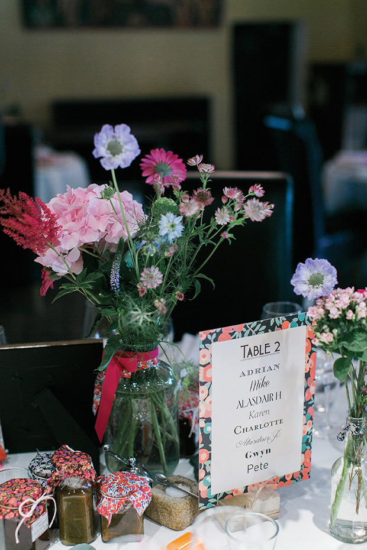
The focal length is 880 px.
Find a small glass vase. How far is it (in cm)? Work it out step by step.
Location: (145, 421)
Edge pixels: (140, 465), (159, 359)
Span in pixels = √((159 − 140)² + (465 − 359)²) = 108 px
Real span ≈ 12.7 cm
Distance from the camera = focal length × real span ÷ span in pixels = 880 × 12.7 ÷ 108 = 103.5 cm
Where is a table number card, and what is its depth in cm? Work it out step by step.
Location: (256, 405)
Edge pixels: (240, 492), (271, 319)
Span in pixels = √((271 − 240)² + (492 − 319)²) = 176 px
Real span ≈ 20.4 cm
Distance from the camera = focal length × real span ÷ span in pixels = 880 × 20.4 ÷ 176 = 102.0 cm
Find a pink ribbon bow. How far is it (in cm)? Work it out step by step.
Location: (113, 379)
Edge pixels: (95, 428), (134, 351)
Span in pixels = √((134 − 95)² + (428 − 351)²) = 86 px
Real span ≈ 9.9 cm
Distance from the camera = focal length × real span ÷ span in pixels = 880 × 9.9 ÷ 86 = 101.3 cm
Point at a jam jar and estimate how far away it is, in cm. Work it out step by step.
Location: (73, 495)
Edge pixels: (66, 445), (78, 543)
Span in pixels = √((78 − 66)² + (543 − 445)²) = 99 px
Real span ≈ 10.8 cm
Distance from the camera = focal length × real span ÷ span in pixels = 880 × 10.8 ÷ 99 = 96.0 cm
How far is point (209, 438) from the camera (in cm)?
99.1
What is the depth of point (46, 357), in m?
1.112
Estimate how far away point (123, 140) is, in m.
0.892
